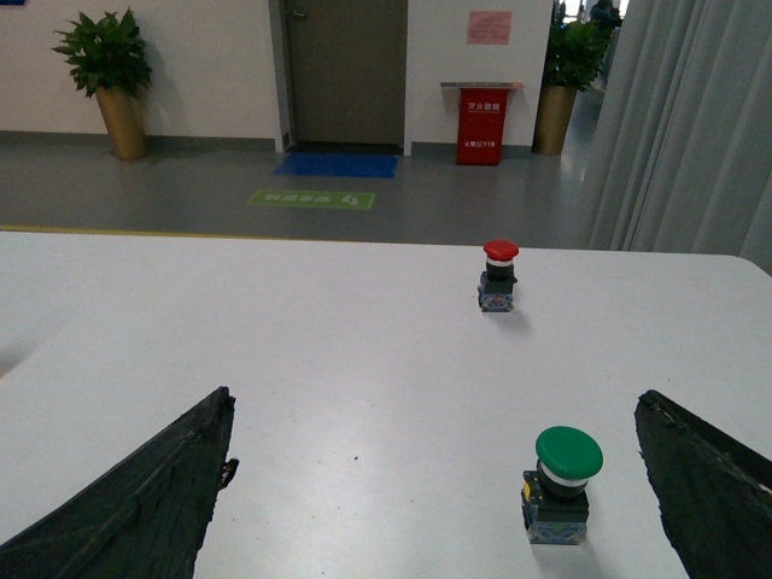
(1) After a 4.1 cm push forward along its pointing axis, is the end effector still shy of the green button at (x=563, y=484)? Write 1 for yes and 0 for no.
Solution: 1
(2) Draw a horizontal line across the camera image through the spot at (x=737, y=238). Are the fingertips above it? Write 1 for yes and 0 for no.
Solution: 0
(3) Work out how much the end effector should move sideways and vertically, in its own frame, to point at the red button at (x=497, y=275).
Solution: 10.9 cm right, 17.1 cm down
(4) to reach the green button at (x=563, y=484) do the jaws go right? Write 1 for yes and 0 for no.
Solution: 1
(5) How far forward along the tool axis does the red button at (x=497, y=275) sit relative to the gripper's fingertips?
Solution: 38.2 cm
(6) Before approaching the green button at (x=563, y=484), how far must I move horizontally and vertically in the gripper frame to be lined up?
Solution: 9.0 cm right, 15.5 cm down
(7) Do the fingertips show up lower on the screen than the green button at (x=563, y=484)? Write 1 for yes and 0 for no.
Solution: 0
